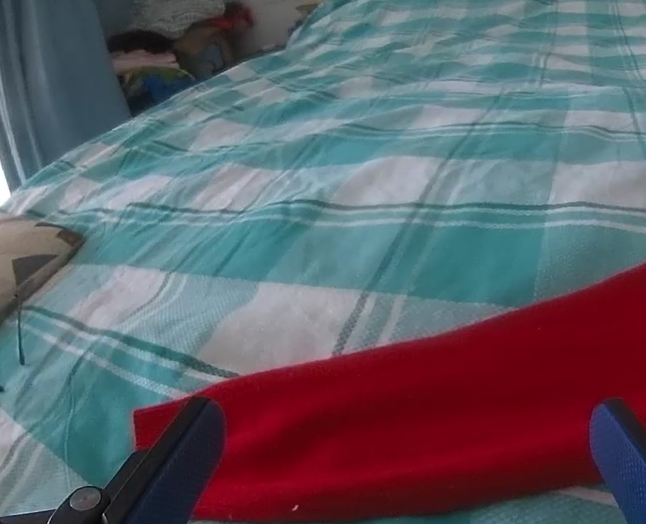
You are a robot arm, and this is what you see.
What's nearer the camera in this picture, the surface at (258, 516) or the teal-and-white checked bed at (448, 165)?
The surface at (258, 516)
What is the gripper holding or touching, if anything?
Nothing is clearly gripped; its open fingers are over a red cloth.
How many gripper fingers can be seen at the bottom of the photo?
Two gripper fingers can be seen.
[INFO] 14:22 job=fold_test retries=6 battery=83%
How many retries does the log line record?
The log line records 6 retries.
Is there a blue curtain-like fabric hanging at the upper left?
Yes, there is.
